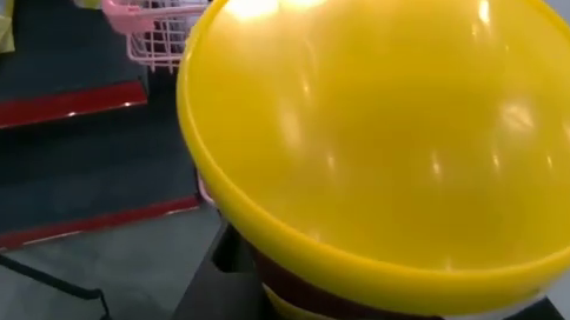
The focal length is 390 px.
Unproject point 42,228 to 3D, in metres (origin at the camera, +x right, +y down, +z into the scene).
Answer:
(-0.597, 0.173, 1.005)

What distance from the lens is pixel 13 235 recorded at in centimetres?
100.4

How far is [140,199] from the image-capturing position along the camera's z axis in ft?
3.34

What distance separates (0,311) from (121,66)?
30.50 inches

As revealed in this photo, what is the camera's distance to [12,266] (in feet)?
3.44

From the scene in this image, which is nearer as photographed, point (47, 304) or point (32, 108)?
point (32, 108)

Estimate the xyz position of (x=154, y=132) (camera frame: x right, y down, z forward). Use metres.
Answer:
(-0.352, -0.073, 1.092)

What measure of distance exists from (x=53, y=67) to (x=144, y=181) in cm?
40.7

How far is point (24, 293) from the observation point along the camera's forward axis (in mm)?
1042

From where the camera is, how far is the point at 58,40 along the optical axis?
0.71 meters

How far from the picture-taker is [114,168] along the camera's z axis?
3.447 ft

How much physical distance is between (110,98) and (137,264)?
0.55 metres

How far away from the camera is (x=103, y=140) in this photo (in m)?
1.08

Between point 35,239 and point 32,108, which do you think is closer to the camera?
point 32,108

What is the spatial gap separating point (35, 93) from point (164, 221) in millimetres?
534

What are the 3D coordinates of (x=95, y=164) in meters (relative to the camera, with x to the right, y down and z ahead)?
(-0.491, 0.013, 1.056)

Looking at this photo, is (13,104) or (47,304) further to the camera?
(47,304)

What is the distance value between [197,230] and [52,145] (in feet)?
1.44

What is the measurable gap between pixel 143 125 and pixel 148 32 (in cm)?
66.8

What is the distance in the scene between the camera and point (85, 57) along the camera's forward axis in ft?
2.29

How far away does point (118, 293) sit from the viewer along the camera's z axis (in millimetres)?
1041
